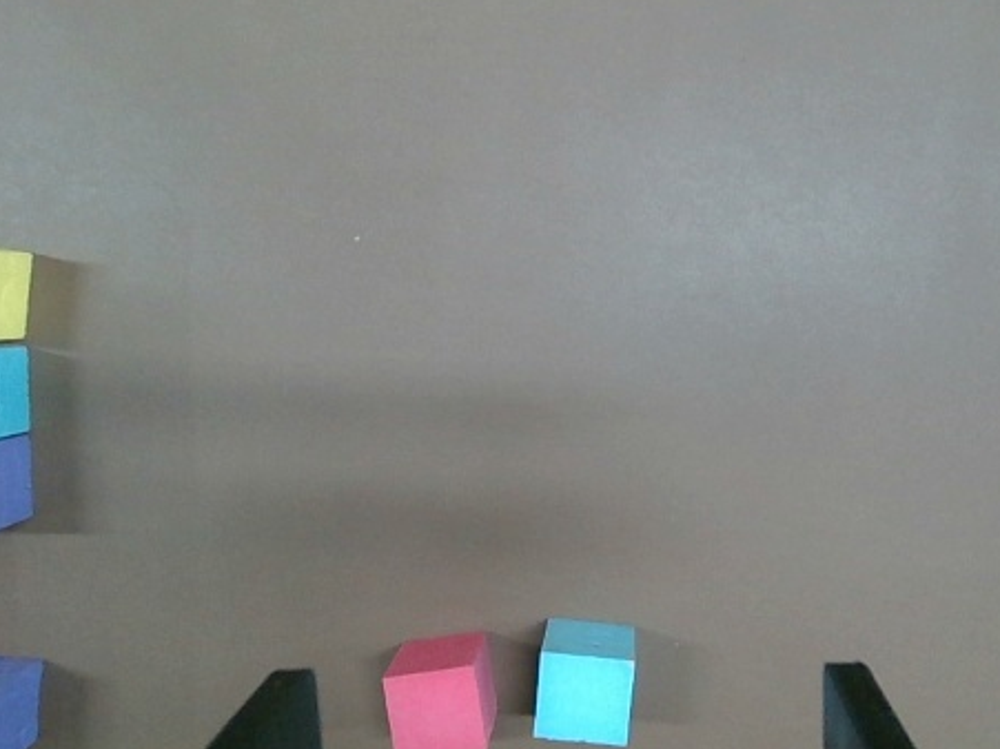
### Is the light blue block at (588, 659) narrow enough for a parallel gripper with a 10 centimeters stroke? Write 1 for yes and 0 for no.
1

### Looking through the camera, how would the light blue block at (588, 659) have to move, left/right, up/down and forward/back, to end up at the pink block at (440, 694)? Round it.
10 centimeters to the left, then 2 centimeters down, then 0 centimeters back

